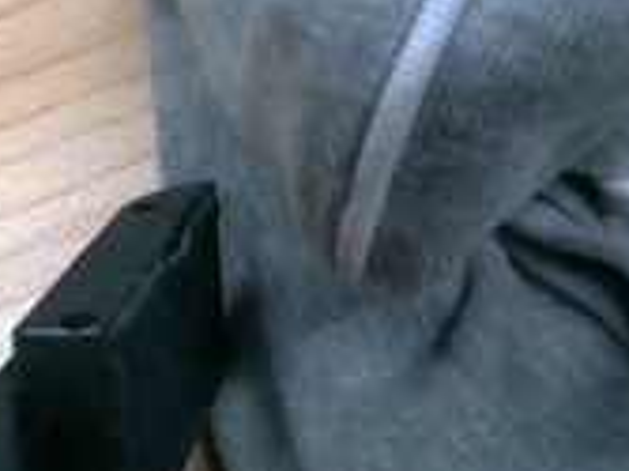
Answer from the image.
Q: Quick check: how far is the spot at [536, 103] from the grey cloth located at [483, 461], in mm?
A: 43
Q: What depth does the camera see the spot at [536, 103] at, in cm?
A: 6
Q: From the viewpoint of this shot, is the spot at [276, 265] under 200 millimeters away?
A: yes
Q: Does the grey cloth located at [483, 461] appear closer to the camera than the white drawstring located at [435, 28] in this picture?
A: no
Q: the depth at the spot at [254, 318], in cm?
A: 9
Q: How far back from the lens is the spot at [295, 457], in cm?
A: 9
